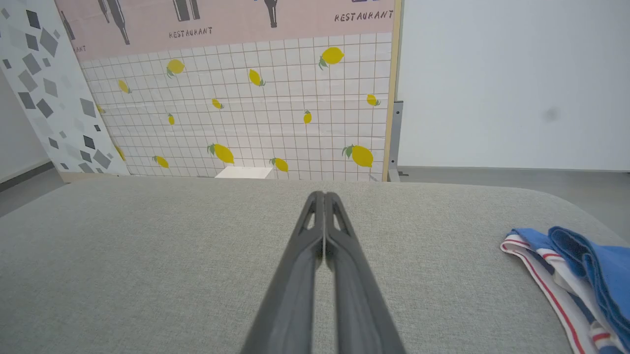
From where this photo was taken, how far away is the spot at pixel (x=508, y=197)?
Close to 0.393 m.
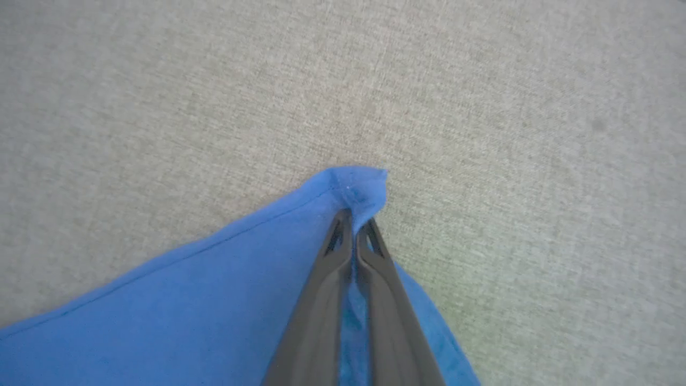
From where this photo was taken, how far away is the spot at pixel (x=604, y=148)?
Close to 0.114 m.
